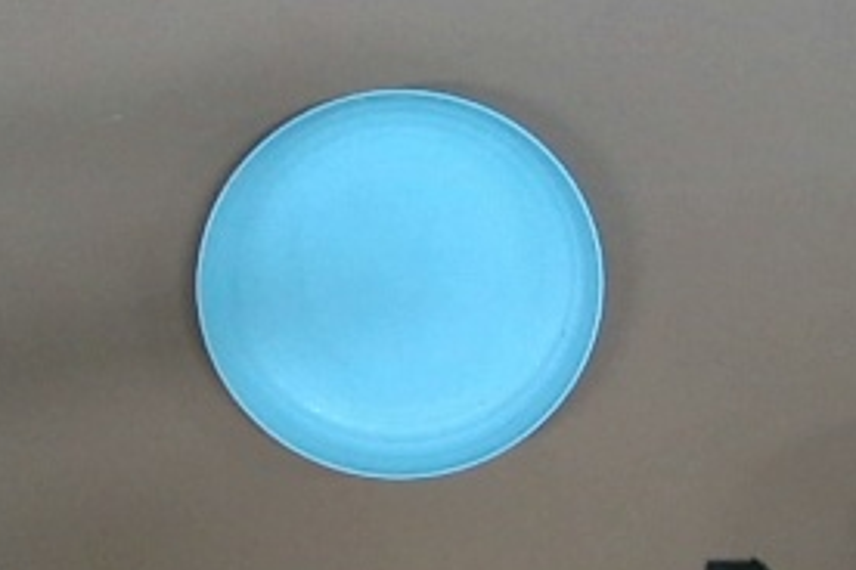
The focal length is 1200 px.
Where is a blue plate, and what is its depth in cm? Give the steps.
Pixel: (401, 286)
Edge pixels: (196, 285), (606, 285)
Size in the image = 606 - 196 = 410 px
True size ≈ 20.4 cm
Distance = focal length × true size / size in the image = 1200 × 20.4 / 410 = 59.7 cm
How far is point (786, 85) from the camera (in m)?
0.596
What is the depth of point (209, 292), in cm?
59.9
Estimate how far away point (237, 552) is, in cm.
63.5
